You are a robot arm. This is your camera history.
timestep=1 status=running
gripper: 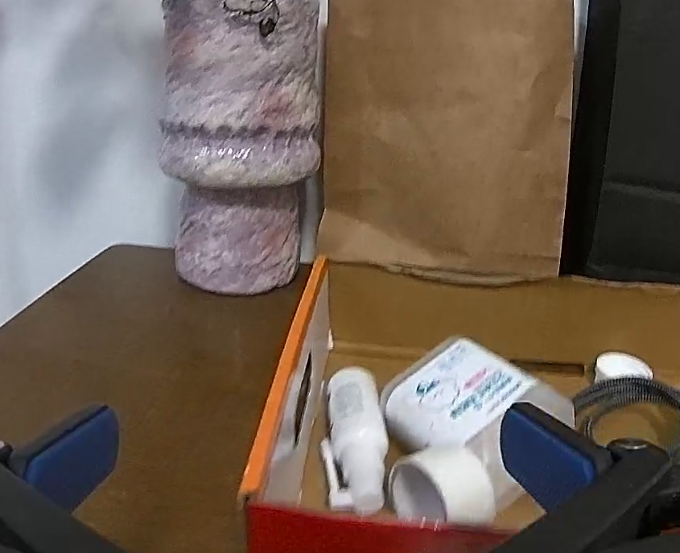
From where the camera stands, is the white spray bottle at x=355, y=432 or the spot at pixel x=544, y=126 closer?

The white spray bottle at x=355, y=432.

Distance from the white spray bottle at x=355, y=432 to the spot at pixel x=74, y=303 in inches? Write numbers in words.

Eleven inches.

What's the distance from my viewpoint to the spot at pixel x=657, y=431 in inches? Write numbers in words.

Thirteen inches.

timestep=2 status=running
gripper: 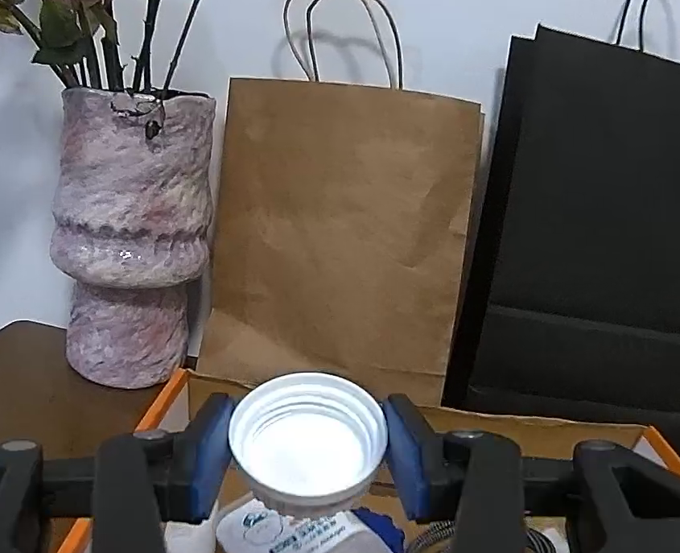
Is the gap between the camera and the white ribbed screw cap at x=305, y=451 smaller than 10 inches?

Yes.

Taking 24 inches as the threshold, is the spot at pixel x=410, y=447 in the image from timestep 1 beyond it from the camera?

No.

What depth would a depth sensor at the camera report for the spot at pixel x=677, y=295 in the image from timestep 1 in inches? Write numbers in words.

Fifteen inches.

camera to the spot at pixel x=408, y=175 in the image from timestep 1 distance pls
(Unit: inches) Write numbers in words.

Nineteen inches.

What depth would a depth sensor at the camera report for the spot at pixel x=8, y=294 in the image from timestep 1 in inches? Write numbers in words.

Twenty-seven inches.

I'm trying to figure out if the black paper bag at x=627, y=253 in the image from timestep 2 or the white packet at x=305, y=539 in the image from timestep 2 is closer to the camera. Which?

The white packet.

